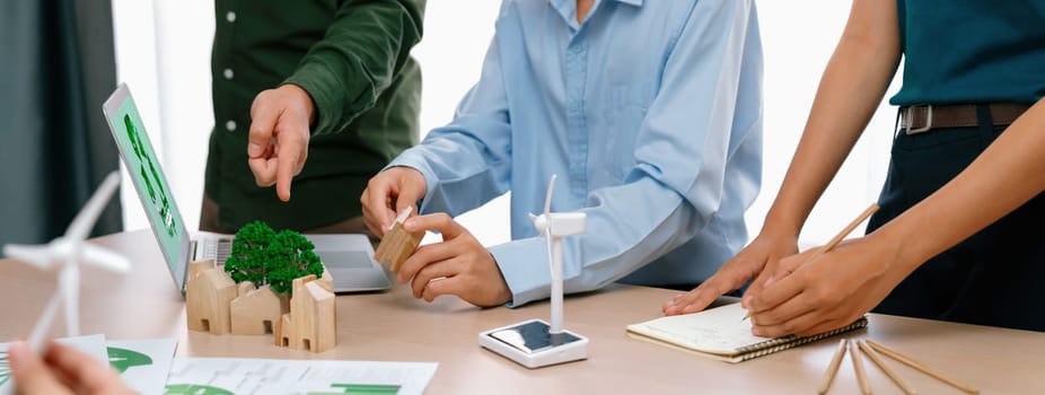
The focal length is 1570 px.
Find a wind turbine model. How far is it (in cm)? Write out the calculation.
Pixel: (539, 331)
Edge pixels: (530, 367), (553, 175)
Span in the image = sqrt((553 - 530)^2 + (367 - 175)^2) = 193 px
Physical span: about 15.5 cm
Distance = focal length * physical span / span in the image = 1570 * 15.5 / 193 = 126.1 cm
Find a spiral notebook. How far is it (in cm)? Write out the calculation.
Pixel: (721, 334)
Edge pixels: (626, 332), (866, 325)
Span in the image = sqrt((866 - 626)^2 + (332 - 325)^2) = 240 px
Physical span: about 20.0 cm
Distance = focal length * physical span / span in the image = 1570 * 20.0 / 240 = 130.8 cm
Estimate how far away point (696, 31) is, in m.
1.548
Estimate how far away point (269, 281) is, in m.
1.330
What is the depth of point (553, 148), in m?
1.678
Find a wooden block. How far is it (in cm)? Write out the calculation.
Pixel: (309, 317)
Edge pixels: (304, 349), (315, 277)
Span in the image = sqrt((315 - 304)^2 + (349 - 277)^2) = 73 px
Physical span: about 6.0 cm
Distance = focal length * physical span / span in the image = 1570 * 6.0 / 73 = 129.0 cm
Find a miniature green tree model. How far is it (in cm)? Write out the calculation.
Pixel: (271, 257)
Edge pixels: (230, 253), (322, 264)
Span in the image = sqrt((322 - 230)^2 + (264 - 253)^2) = 93 px
Physical span: about 7.9 cm
Distance = focal length * physical span / span in the image = 1570 * 7.9 / 93 = 133.4 cm
